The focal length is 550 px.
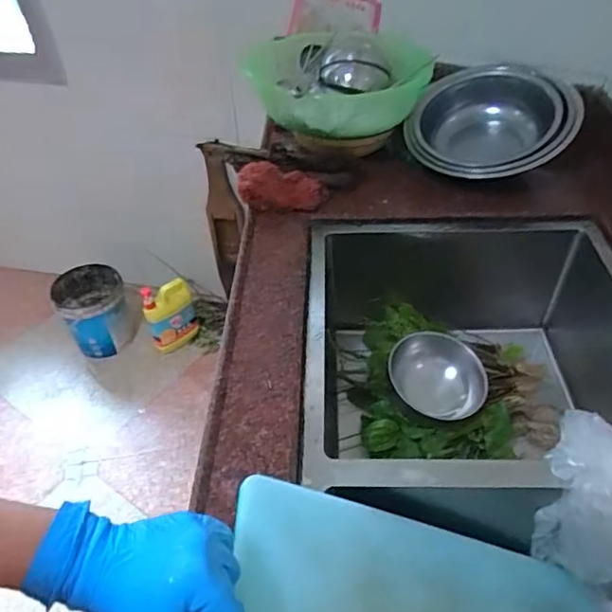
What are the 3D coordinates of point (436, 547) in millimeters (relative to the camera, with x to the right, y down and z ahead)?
(122, 226, 512)

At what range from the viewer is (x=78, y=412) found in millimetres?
1587

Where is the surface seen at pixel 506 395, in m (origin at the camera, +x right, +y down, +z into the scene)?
(0.299, 0.133, 0.813)

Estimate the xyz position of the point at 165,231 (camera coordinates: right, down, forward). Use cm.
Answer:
(-53.0, -28.0, 205.6)

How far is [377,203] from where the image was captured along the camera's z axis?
856 mm

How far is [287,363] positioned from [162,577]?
0.30 meters

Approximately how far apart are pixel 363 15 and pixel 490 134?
36.2 cm

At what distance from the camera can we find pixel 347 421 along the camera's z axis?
0.85 metres

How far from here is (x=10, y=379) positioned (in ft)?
5.48

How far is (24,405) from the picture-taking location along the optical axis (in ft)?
5.33

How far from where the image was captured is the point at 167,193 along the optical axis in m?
1.92

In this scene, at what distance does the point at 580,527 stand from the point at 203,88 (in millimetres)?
1372

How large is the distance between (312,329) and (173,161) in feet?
4.28

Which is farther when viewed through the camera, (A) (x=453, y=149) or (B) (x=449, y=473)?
(A) (x=453, y=149)

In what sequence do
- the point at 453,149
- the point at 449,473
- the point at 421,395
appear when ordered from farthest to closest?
the point at 453,149 > the point at 421,395 > the point at 449,473

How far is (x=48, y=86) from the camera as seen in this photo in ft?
5.01

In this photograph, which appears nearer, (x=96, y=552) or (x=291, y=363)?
(x=96, y=552)

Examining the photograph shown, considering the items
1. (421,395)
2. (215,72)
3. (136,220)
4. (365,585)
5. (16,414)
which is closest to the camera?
(365,585)

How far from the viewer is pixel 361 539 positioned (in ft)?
1.58

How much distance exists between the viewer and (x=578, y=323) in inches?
34.10

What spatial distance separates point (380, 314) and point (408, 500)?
40.5 cm

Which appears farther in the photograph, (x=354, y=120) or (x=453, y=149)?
(x=453, y=149)

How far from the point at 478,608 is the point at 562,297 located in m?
0.53
